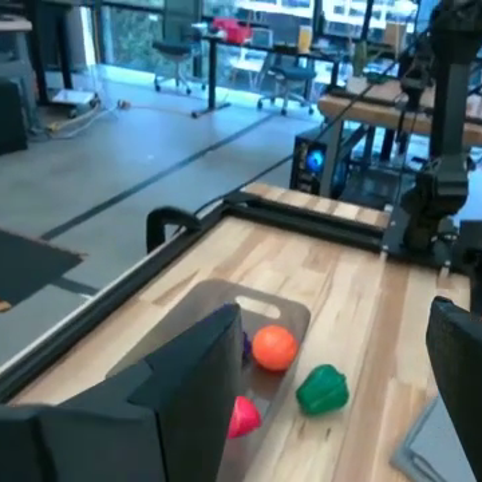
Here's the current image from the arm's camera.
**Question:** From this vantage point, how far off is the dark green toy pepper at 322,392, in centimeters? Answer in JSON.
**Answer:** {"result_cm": 44.4}

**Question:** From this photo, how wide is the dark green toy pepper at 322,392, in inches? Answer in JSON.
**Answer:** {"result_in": 2.1}

